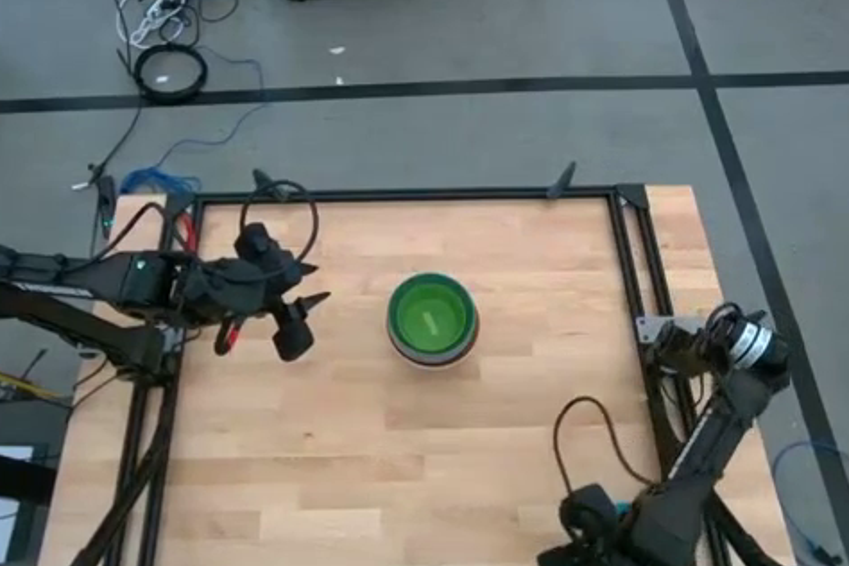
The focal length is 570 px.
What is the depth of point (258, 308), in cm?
72.7
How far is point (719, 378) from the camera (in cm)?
62.8
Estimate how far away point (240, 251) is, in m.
0.781
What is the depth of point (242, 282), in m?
0.631
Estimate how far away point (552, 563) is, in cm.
73.8
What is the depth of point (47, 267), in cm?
65.4
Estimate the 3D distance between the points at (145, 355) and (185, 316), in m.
0.281
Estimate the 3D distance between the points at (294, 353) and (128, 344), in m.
0.328
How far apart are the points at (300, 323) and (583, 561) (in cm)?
48.1
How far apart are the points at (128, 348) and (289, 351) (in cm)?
32.3
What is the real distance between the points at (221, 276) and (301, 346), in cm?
15.2
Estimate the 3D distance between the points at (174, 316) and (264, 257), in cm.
12.7
